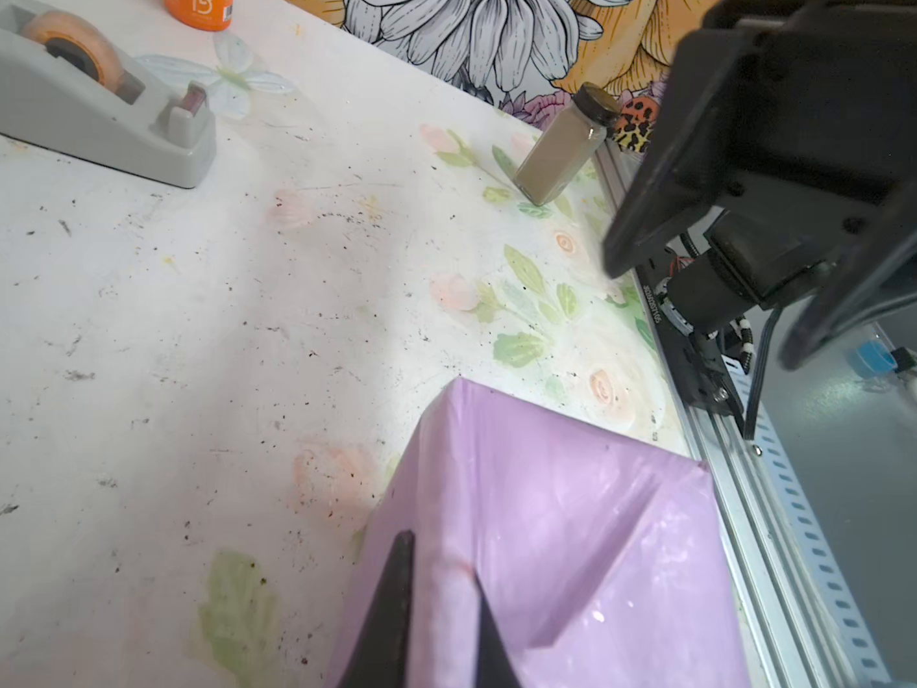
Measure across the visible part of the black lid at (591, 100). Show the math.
Real size ≈ 4.0 cm
Edge pixels: (579, 89), (614, 120)
Size in pixels = √((614 - 579)² + (120 - 89)²) = 47 px
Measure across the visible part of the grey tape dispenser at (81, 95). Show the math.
Real size ≈ 6.6 cm
Edge pixels: (64, 153), (101, 33)
Size in pixels = √((101 - 64)² + (153 - 33)²) = 126 px
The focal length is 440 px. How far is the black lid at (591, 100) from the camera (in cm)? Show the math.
Depth = focal length · real size / size in pixels = 440 · 4.0 / 47 = 37.4 cm
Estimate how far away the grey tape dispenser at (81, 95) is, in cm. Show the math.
Depth = focal length · real size / size in pixels = 440 · 6.6 / 126 = 23.0 cm
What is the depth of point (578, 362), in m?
0.351
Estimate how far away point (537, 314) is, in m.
0.361
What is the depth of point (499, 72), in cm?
58.6
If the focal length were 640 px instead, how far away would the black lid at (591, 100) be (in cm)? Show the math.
Depth = focal length · real size / size in pixels = 640 · 4.0 / 47 = 54.5 cm
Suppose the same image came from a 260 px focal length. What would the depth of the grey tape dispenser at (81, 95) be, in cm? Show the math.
Depth = focal length · real size / size in pixels = 260 · 6.6 / 126 = 13.6 cm
